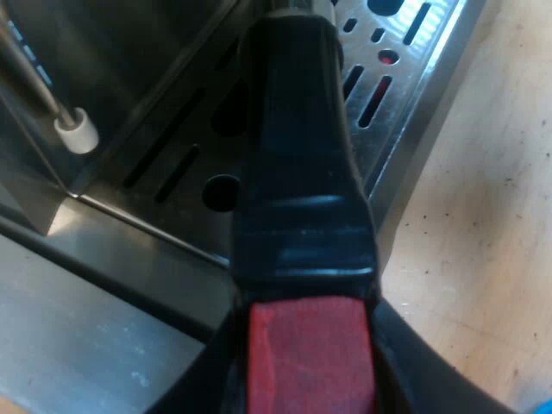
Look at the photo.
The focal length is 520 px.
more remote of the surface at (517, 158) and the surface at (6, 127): The surface at (517, 158).
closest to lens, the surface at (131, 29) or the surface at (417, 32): The surface at (131, 29).
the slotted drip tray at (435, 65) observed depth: 11 inches.
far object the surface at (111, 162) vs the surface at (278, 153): The surface at (111, 162).
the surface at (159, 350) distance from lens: 8 inches.
